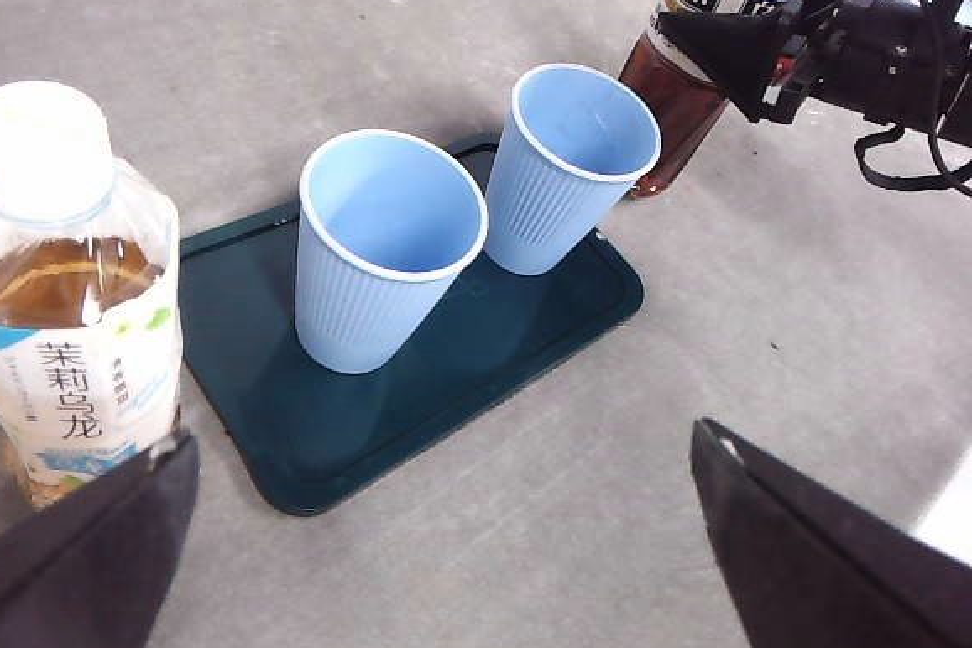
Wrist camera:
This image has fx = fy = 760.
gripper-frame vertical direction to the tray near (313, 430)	Down
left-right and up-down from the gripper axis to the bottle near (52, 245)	Left by 99 millimetres / up by 8 millimetres
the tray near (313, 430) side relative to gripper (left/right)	Left
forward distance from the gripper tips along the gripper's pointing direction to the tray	216 millimetres
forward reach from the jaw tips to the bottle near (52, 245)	75 millimetres
